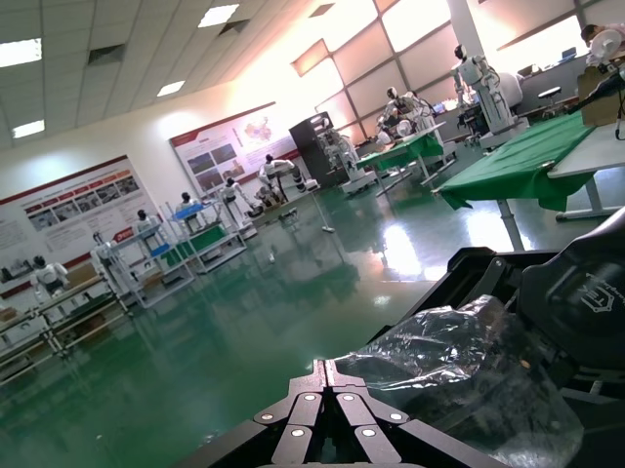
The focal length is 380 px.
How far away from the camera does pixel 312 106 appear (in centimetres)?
800.5

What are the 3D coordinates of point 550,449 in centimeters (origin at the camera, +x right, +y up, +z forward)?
(11.0, -9.9, 17.3)

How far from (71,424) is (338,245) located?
305.2 centimetres

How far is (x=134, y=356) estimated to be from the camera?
4.013 meters

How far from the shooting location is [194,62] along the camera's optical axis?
6329mm

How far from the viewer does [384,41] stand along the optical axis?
258.52 inches

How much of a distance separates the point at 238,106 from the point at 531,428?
8.162 meters

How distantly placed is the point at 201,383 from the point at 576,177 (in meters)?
2.682

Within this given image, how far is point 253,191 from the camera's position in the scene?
299.02 inches

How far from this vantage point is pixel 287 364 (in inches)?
102.65

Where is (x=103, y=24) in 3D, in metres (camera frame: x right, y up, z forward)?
(-2.330, 2.342, 4.268)

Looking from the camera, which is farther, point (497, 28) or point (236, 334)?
point (497, 28)

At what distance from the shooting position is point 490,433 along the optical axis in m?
0.175

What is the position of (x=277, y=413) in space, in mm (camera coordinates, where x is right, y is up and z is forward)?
(-10, -57, 119)

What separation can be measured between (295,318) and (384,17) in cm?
555.1

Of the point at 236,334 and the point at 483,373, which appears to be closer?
the point at 483,373

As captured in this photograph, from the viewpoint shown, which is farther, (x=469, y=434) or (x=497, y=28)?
(x=497, y=28)

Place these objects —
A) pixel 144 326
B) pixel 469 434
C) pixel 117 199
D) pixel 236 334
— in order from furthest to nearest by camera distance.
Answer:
1. pixel 117 199
2. pixel 144 326
3. pixel 236 334
4. pixel 469 434

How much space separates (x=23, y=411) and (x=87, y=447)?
1816mm

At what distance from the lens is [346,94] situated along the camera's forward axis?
749.9cm

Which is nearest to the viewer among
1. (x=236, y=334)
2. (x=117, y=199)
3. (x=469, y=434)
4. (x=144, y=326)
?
(x=469, y=434)

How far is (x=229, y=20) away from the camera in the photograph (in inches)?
220.33

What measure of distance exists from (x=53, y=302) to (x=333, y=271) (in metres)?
4.071
